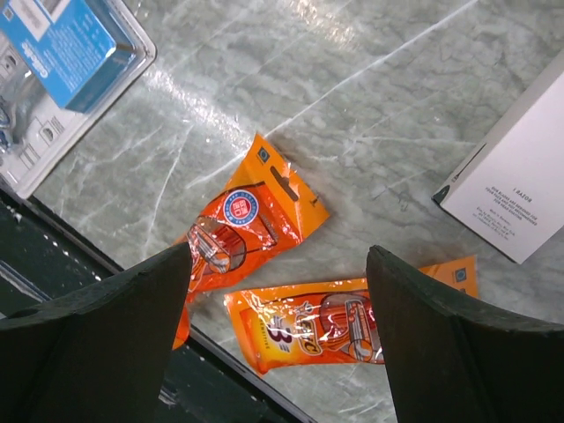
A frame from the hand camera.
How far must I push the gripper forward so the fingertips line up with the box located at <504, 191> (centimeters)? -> 4.6 cm
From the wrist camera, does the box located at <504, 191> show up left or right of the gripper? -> Right
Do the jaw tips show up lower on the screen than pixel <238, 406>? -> No
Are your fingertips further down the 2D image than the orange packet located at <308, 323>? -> No
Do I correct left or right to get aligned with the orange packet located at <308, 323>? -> Right
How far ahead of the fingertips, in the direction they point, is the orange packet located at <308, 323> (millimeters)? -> 18 mm
